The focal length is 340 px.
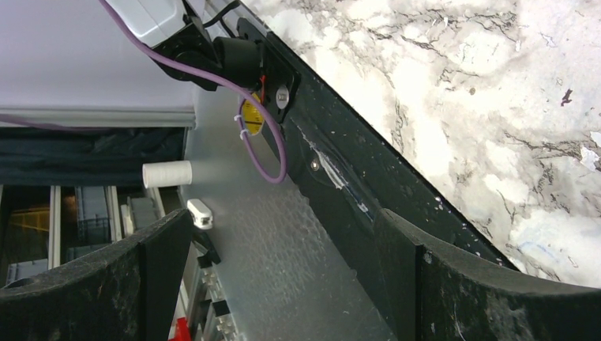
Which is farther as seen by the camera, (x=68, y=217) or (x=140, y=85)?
(x=68, y=217)

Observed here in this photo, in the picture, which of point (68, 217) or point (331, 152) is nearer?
point (331, 152)

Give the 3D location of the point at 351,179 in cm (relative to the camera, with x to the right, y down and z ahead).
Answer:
(4.9, 0.9, 33.4)

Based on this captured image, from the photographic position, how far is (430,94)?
25.1cm

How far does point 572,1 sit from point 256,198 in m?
0.424

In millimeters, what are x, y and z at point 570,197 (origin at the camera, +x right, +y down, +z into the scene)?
(144, 14, 182)

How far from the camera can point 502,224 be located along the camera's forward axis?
0.698 ft

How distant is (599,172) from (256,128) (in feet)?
1.309

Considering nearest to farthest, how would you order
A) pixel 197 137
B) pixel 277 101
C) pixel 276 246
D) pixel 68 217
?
pixel 277 101, pixel 276 246, pixel 197 137, pixel 68 217

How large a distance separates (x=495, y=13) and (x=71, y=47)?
67.6 cm

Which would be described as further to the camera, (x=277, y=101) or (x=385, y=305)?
(x=277, y=101)

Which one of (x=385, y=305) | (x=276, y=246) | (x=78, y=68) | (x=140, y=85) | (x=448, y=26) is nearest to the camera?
(x=448, y=26)

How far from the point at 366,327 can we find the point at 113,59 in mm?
645

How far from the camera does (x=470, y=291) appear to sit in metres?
0.071

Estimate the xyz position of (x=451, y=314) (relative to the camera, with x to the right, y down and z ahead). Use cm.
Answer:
(3.5, 3.4, 8.0)

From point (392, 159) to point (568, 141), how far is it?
0.410 feet

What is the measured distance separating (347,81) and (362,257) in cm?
16.7

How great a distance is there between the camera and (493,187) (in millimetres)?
216

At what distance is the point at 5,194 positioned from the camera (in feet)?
7.005

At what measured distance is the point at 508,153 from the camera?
0.678 feet

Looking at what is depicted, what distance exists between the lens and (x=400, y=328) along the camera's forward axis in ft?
0.382

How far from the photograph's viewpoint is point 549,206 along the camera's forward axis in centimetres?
19.1

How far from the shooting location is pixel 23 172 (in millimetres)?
728
